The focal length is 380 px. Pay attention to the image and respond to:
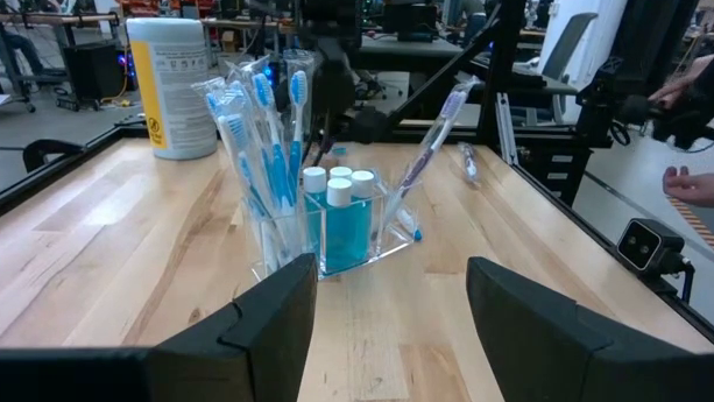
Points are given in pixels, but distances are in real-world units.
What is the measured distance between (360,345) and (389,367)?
32 mm

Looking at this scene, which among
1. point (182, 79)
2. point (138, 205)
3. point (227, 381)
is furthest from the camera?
point (182, 79)

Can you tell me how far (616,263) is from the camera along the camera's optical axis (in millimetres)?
435

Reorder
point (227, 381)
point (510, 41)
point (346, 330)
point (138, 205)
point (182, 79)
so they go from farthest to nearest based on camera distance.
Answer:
point (510, 41)
point (182, 79)
point (138, 205)
point (346, 330)
point (227, 381)

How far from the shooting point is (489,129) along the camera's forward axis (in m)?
0.810

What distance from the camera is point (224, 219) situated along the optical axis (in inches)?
18.83

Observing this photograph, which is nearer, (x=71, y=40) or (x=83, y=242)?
(x=83, y=242)

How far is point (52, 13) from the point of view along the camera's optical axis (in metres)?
3.523

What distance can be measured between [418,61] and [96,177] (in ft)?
2.662

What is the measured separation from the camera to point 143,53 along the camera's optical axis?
0.568 metres

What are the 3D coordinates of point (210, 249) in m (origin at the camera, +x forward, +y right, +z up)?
(0.421, -0.164, -0.055)

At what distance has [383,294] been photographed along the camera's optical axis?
14.61 inches

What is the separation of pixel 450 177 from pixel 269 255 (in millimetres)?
360

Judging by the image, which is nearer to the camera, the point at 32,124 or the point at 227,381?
the point at 227,381

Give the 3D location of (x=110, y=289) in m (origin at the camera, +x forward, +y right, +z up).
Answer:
(0.360, -0.238, -0.085)

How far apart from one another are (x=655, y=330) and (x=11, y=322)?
0.571 m

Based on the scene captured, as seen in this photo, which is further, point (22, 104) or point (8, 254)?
point (22, 104)

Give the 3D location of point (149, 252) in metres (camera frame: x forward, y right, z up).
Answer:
(0.407, -0.225, -0.056)

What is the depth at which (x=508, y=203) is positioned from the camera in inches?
21.72

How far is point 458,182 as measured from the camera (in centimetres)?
60.1

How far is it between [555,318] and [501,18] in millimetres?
760

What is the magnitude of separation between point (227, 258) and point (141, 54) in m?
0.376

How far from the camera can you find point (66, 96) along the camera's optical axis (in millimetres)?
3554
